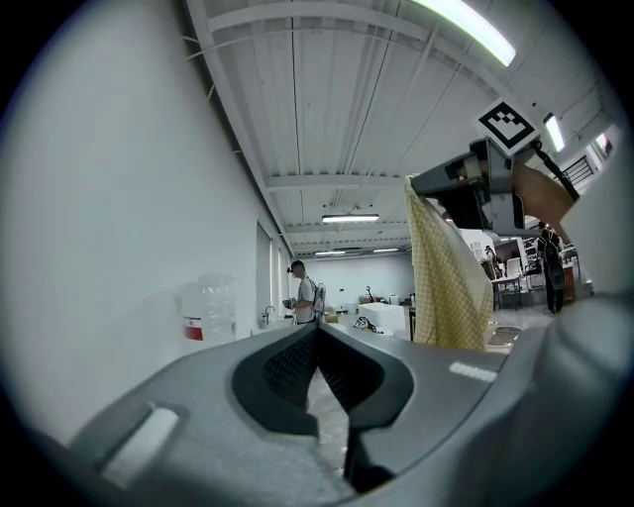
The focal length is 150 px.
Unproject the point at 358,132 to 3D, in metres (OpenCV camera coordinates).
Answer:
(0.482, -1.381, 1.417)

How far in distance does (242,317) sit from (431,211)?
67.68 inches

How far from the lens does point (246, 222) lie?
5.737 ft

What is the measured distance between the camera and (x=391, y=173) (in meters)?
2.11

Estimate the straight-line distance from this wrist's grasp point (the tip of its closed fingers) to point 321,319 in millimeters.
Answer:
2135

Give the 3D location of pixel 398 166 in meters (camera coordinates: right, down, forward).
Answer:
(1.267, -1.311, 1.948)

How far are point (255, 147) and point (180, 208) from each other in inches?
49.96

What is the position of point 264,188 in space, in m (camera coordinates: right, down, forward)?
(-0.738, -0.915, 2.003)

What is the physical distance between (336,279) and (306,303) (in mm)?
3137

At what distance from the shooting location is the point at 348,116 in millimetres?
1225

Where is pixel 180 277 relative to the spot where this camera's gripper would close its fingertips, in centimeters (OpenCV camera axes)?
(-77.5, 9.4, 56.1)

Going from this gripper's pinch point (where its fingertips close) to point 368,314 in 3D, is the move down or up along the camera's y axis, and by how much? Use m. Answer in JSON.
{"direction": "down", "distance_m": 1.578}

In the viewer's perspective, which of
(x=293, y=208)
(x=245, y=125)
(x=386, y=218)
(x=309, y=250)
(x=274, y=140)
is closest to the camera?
(x=245, y=125)

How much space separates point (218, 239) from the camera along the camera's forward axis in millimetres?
1116

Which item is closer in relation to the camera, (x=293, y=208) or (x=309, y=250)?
(x=293, y=208)

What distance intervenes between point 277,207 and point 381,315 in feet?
10.80

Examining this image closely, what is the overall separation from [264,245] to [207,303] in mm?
2742

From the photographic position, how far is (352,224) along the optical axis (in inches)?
155.77

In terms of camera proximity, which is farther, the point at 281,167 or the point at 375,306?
the point at 375,306

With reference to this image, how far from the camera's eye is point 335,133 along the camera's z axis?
56.36 inches

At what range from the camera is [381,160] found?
6.074ft

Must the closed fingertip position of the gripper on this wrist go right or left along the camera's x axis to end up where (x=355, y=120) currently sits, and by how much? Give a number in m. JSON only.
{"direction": "right", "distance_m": 0.408}

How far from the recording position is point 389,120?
4.039 feet

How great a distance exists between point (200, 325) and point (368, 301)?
16.716ft

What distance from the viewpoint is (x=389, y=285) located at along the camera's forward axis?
494.2cm

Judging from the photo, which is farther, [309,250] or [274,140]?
[309,250]

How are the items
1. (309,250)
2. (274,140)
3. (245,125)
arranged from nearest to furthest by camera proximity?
(245,125) → (274,140) → (309,250)
